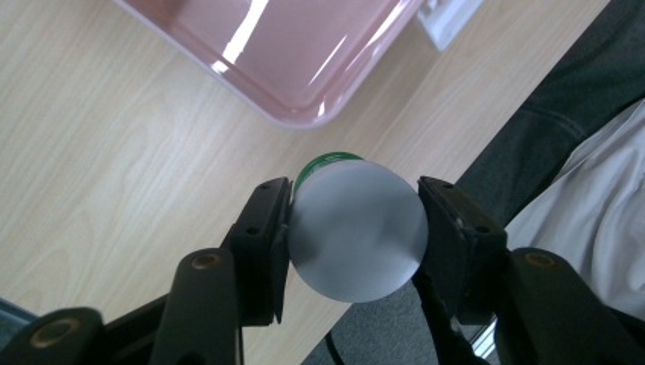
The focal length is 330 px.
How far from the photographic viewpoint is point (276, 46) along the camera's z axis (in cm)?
26.7

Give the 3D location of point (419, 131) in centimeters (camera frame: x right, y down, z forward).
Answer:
(8.9, -4.5, 29.8)

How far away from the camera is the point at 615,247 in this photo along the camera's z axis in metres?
0.322

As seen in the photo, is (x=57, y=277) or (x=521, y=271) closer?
(x=521, y=271)

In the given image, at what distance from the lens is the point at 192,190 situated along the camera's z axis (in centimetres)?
29.0

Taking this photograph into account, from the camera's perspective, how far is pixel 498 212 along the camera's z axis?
1.261 ft

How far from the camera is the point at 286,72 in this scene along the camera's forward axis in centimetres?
27.3

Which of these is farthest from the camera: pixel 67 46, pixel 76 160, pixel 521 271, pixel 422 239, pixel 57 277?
pixel 57 277

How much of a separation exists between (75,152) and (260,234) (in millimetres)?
277

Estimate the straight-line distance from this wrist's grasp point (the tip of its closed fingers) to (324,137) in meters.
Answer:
0.184

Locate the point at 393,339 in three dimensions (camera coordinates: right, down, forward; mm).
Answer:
(267, 585, 1212)

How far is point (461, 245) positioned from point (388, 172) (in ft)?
0.090

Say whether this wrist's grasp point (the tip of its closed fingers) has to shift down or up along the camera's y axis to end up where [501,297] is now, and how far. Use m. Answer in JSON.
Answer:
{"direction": "down", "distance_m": 0.019}

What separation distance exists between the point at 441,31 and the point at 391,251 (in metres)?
0.136

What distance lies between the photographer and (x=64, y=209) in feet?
0.925

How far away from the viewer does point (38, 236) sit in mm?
285

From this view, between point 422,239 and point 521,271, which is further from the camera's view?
point 422,239

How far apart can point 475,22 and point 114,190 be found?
1.123 ft

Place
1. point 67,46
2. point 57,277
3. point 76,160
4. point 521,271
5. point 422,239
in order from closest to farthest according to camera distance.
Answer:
point 521,271 < point 422,239 < point 67,46 < point 76,160 < point 57,277

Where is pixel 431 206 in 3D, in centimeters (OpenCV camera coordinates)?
(3.1, 0.7, 9.2)

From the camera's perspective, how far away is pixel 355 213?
91 millimetres

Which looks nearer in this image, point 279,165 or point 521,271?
point 521,271

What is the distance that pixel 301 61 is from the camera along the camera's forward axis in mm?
272

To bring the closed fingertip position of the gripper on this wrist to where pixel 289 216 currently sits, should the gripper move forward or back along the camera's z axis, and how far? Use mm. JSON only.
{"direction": "back", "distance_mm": 19}

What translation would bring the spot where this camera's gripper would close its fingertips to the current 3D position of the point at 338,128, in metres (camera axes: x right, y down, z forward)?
(0.005, -0.053, 0.177)

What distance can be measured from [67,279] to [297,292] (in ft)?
0.691

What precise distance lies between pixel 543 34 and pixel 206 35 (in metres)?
0.290
